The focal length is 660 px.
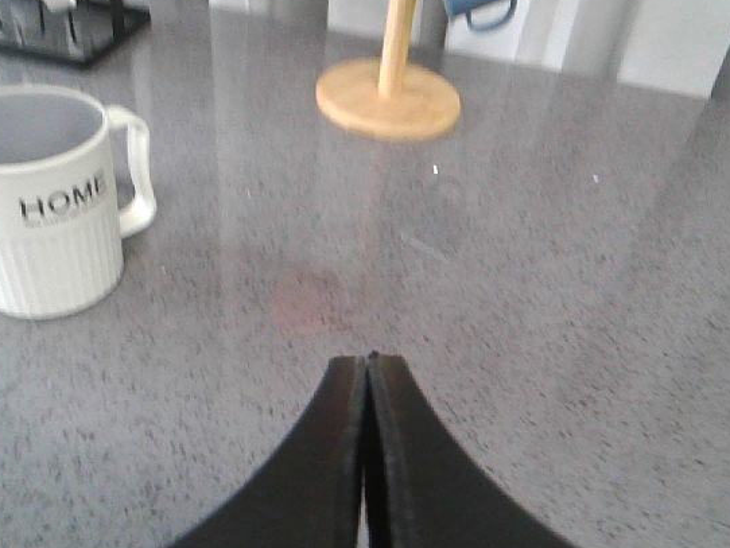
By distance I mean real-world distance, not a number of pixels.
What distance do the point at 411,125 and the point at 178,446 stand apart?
338 millimetres

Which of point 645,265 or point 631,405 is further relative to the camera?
point 645,265

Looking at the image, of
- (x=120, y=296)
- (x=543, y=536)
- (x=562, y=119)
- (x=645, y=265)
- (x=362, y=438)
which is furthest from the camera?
(x=562, y=119)

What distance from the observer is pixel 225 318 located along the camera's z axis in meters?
0.375

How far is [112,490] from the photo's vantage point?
0.292 meters

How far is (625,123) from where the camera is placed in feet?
2.028

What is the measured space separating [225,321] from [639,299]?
0.260 metres

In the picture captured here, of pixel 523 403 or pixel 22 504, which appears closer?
pixel 22 504

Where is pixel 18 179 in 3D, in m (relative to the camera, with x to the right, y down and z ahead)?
(-0.156, -0.043, 0.300)

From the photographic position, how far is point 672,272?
17.87 inches

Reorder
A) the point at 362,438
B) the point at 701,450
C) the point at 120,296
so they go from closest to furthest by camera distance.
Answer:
the point at 362,438 < the point at 701,450 < the point at 120,296

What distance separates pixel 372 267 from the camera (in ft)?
1.386

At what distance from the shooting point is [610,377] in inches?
14.71

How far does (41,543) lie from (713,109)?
26.41 inches

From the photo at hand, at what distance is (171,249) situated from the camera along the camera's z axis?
0.414 meters

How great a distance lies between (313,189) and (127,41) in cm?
29.6

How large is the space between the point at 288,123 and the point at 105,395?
0.296 metres

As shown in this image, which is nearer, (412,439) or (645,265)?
(412,439)

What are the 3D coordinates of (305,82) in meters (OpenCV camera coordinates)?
(-0.056, -0.178, 0.610)

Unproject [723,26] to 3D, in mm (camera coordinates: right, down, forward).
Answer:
(346, -239, 635)

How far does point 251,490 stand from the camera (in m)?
0.074

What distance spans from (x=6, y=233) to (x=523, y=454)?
0.270 metres

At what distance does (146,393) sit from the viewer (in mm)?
331
